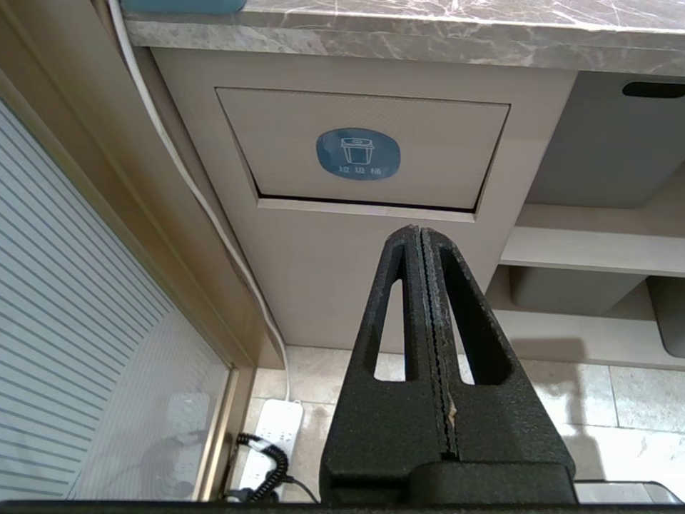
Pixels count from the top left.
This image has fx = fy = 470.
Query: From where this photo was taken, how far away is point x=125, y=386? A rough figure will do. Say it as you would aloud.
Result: sixty-four centimetres
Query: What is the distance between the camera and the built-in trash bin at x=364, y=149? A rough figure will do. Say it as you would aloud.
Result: fifty-five centimetres
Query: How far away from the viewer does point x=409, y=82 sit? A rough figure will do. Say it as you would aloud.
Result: forty-five centimetres
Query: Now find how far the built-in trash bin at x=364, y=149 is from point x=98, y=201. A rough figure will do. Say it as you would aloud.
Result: thirty centimetres
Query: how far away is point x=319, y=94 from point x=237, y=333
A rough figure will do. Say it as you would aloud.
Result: sixty centimetres
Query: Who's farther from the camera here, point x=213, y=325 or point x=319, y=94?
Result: point x=213, y=325
